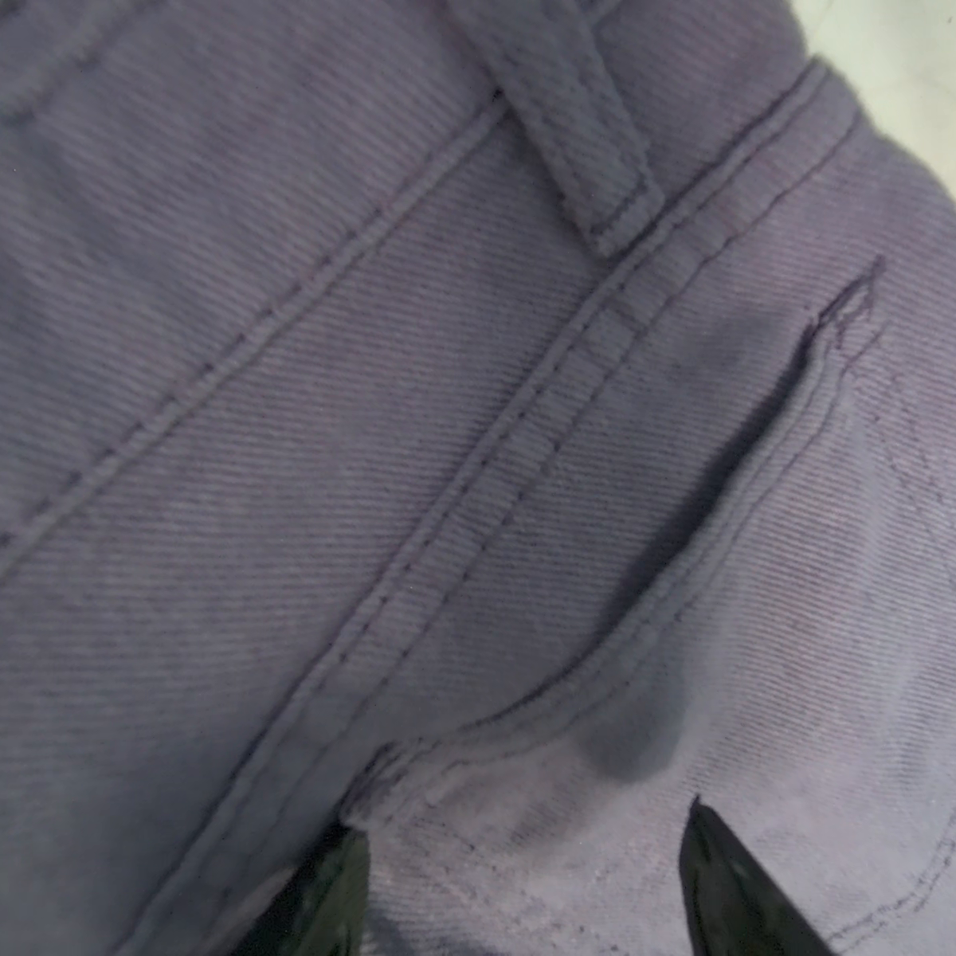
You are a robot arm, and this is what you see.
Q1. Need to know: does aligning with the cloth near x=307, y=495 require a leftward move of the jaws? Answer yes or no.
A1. Yes

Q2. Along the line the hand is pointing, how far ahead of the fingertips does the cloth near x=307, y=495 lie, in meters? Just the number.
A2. 0.008

